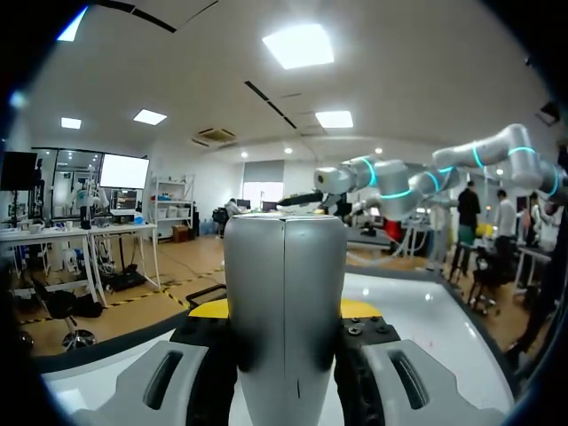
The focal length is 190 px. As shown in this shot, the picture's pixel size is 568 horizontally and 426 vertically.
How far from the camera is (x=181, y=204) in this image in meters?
4.517

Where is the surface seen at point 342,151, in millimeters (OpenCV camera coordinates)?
(1374, -1745, 4451)

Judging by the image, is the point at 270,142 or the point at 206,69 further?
the point at 270,142

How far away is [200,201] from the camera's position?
16.341ft

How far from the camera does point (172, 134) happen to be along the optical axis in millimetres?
3488

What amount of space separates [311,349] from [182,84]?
2.980 meters

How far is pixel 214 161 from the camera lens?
204.76 inches

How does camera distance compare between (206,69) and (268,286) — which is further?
(206,69)

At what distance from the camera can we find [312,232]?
0.067 meters

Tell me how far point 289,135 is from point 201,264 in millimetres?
3172

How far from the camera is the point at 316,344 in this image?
66mm

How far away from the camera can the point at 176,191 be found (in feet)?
14.351

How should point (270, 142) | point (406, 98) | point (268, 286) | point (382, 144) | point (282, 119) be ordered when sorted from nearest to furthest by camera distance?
point (268, 286) < point (406, 98) < point (282, 119) < point (382, 144) < point (270, 142)

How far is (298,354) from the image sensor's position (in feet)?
0.211

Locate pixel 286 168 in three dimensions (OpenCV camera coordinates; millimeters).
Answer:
(-61, -1479, 5278)

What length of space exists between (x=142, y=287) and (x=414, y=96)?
13.858 ft

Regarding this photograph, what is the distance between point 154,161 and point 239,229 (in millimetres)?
5158

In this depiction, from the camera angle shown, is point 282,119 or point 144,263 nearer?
point 144,263

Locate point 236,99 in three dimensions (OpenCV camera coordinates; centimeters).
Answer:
(-80.4, -186.0, 241.3)

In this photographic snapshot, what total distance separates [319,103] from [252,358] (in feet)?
10.172

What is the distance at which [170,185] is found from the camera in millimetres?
4207

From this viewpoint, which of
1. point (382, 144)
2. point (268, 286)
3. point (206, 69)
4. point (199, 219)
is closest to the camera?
point (268, 286)

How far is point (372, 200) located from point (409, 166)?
3.857 metres
